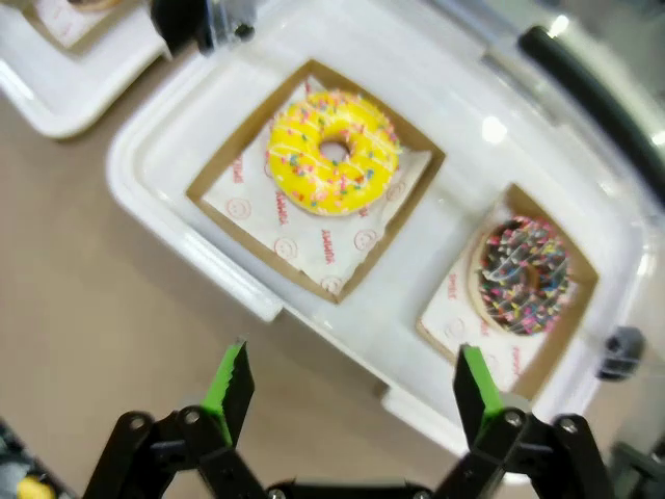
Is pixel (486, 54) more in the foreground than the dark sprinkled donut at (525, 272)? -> No
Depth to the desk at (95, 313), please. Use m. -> 0.254 m
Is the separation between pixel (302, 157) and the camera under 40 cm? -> Yes
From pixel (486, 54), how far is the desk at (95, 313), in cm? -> 42.1 cm
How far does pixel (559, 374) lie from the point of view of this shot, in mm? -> 294 mm
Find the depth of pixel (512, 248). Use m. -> 0.262 m
